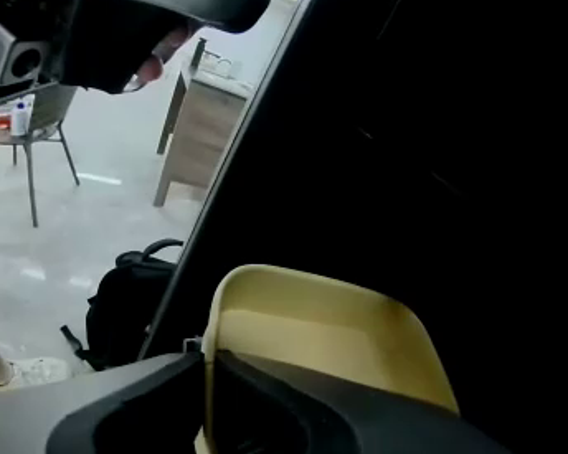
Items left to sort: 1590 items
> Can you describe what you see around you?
A yellow tray-like object is held close to your gripper, and a large dark surface fills much of the right side of the view. On the left is a bright room with a shiny floor, a chair with a bottle on it, a wood-look cabinet or counter and a black bag on the floor. Part of a hand shows near the top, beside some dark equipment.
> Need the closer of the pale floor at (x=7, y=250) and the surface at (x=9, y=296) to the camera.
The surface at (x=9, y=296)
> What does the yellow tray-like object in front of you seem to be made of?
It seems to be made of smooth plastic.
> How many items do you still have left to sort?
I have 1590 items left to sort.
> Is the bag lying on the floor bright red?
No, the bag on the floor is black.
